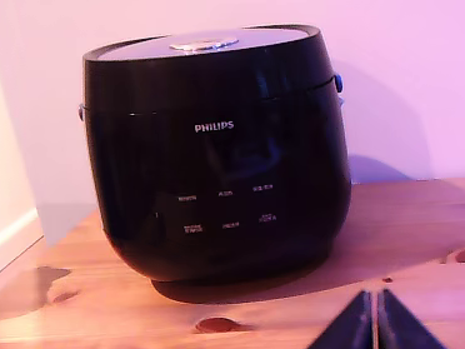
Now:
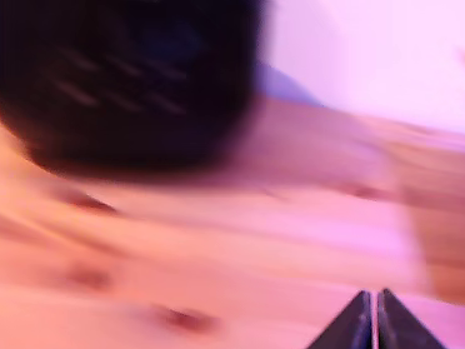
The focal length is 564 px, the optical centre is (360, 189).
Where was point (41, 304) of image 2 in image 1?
out of view
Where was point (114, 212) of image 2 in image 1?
[239, 326]
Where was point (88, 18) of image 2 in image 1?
[182, 158]
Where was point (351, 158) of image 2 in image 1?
[448, 223]
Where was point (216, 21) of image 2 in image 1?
[290, 131]
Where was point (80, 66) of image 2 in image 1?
[183, 201]
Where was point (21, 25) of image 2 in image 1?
[130, 178]
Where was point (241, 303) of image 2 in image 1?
out of view
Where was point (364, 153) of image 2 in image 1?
[460, 215]
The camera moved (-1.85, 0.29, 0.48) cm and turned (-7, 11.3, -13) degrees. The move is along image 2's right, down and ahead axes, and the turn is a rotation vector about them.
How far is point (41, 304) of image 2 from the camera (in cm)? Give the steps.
Same point in image 1: out of view, so can't triangulate
Estimated depth ≈ 34.6 cm
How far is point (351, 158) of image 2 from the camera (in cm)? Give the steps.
Same point in image 1: (448, 223)
Lens distortion: small
With the camera's turn undone = (448, 223) rotated by (7, -11.3, 13) degrees = (335, 161)
Parallax in x = 335 - 351 = -16 px
Pixels from centre = 335 - 360 = -25 px
Depth = (focal length · move right - pixels from centre · move ahead) / parallax = (564 · (-1.85) - (-25) · 0.48) / (-16) = (-1043.4 - (-12)) / (-16) = -1031.4 / (-16) = 64.5 cm
